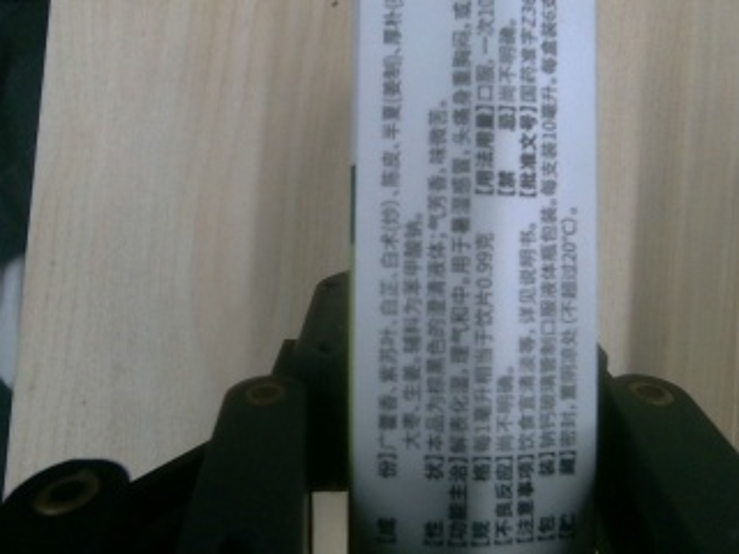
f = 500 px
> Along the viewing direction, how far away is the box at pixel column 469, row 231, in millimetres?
Estimated at 64 millimetres.
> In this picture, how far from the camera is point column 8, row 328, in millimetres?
Estimated at 214 millimetres.
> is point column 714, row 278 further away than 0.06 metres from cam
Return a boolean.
true
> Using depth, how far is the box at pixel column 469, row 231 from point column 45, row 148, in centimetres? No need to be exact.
Around 14 centimetres, point to point.
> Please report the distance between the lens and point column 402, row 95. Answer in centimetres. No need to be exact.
Roughly 6 centimetres from the viewpoint.
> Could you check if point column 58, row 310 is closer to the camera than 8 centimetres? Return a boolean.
false
